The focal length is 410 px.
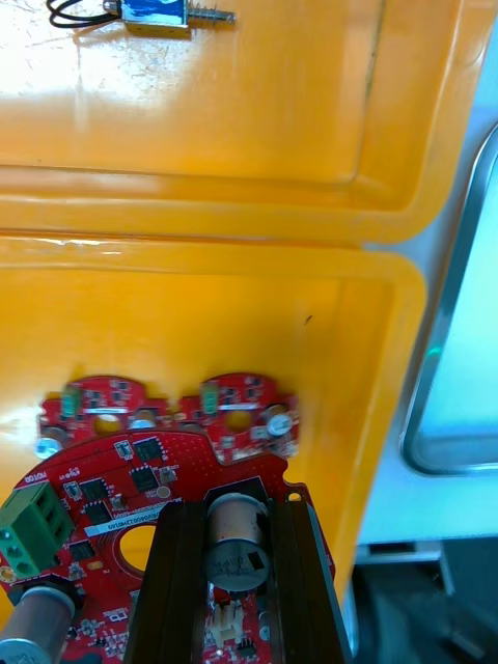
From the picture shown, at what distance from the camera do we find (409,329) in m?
0.210

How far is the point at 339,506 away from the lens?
26.9cm

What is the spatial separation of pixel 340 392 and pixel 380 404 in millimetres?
41

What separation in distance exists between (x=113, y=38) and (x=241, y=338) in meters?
0.181

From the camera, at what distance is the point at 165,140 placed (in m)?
0.221

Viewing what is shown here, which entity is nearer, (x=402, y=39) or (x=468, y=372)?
(x=402, y=39)

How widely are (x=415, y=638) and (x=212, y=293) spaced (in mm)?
567

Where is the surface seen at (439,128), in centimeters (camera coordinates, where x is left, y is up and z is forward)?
(-8.4, 8.2, 17.0)

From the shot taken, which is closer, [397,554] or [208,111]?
[208,111]

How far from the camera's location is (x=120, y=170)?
0.738 ft

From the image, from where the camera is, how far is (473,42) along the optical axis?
15.8cm

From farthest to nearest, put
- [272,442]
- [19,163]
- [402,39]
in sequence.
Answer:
[272,442] → [19,163] → [402,39]

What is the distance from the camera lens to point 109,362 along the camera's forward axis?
272 mm

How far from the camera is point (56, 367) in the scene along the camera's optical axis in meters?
0.270

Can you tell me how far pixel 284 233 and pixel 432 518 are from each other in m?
0.332

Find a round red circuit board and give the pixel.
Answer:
(129, 479)

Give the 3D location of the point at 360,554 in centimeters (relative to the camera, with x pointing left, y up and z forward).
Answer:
(-19.6, -37.6, 65.4)

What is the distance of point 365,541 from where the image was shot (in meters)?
0.377
